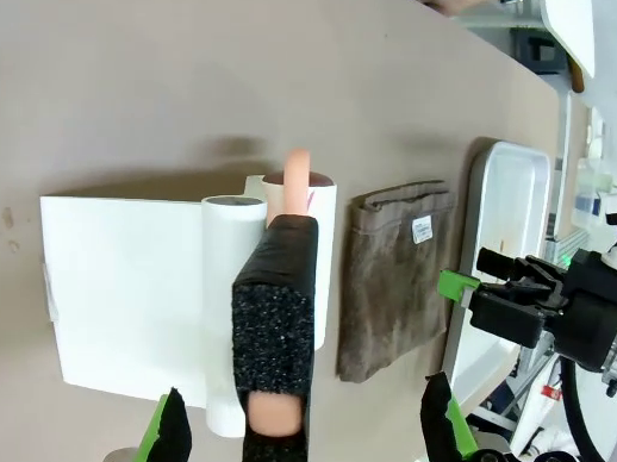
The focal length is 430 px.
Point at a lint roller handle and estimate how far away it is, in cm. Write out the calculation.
Location: (274, 336)
Edges: (232, 328), (313, 331)
Apparent size = √((313 − 232)² + (331 − 328)²) = 81 px
Actual size ≈ 2.0 cm
Depth = focal length × actual size ÷ apparent size = 430 × 2.0 ÷ 81 = 10.6 cm
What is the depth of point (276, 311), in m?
0.106
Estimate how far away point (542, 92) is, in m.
0.601
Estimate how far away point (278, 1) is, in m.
0.246
